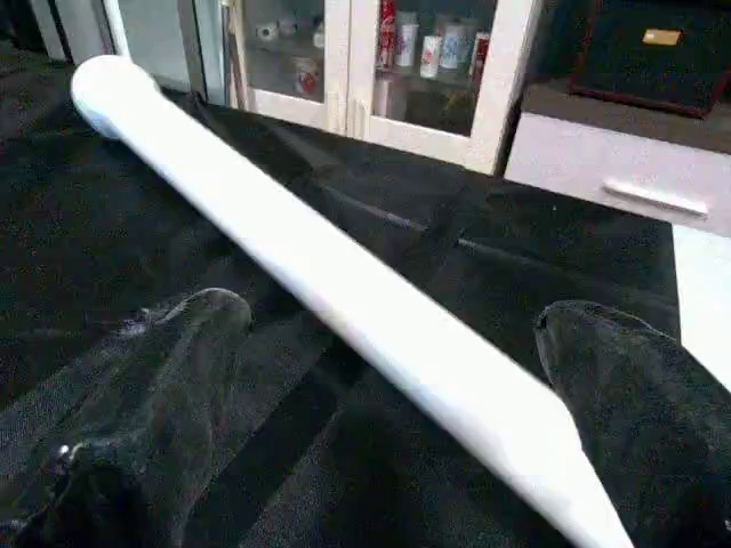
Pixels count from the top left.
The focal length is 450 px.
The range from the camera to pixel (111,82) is 12.5 in.
